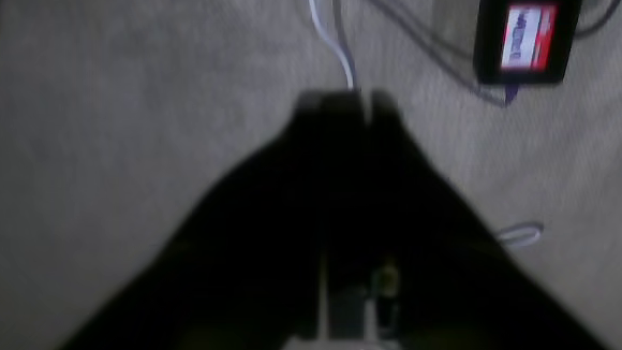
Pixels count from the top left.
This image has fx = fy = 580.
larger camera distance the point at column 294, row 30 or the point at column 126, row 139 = The point at column 126, row 139.
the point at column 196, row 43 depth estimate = 61 cm.
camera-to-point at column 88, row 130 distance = 69 cm.
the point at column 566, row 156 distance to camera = 69 cm.
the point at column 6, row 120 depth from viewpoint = 70 cm.
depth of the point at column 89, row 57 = 63 cm.
